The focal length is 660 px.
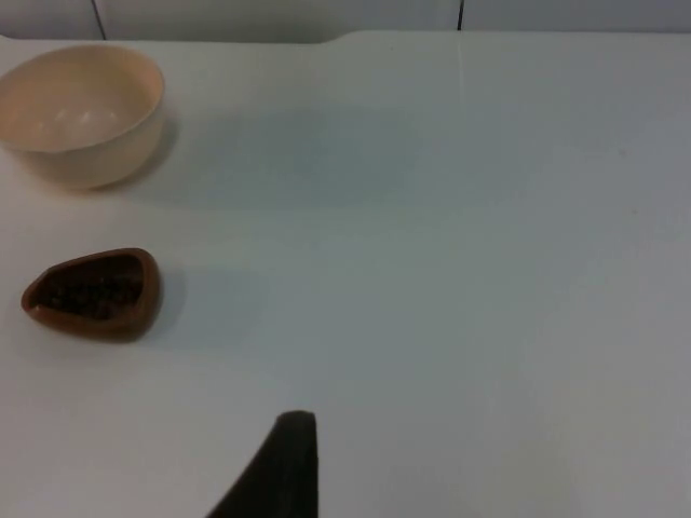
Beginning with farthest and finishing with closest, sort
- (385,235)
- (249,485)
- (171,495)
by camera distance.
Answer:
(385,235) → (171,495) → (249,485)

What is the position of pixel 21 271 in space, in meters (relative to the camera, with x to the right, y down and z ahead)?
(-0.246, -0.005, 0.505)

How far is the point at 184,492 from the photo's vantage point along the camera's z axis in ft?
1.283

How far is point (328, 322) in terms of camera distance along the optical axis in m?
0.470

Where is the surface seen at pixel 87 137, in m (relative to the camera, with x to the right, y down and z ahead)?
(-0.231, -0.127, 0.599)

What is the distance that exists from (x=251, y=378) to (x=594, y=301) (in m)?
0.251

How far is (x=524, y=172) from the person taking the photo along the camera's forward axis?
0.572 meters

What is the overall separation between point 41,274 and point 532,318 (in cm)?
36.5

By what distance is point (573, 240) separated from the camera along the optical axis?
0.519 m

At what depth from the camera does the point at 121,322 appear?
450mm

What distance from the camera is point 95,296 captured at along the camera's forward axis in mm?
474

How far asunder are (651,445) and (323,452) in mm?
201

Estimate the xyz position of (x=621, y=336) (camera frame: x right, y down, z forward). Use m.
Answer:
(0.192, 0.040, 0.459)

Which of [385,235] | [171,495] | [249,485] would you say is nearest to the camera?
[249,485]

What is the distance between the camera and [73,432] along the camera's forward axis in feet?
1.369

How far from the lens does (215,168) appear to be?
1.903 feet

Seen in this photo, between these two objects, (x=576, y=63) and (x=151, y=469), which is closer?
(x=151, y=469)

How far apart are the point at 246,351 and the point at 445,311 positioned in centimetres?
14.4

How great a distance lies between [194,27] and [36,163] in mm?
293

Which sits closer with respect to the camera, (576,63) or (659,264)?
(659,264)

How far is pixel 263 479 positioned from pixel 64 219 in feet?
1.655

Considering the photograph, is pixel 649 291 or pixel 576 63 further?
pixel 576 63

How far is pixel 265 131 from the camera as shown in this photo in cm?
61.3
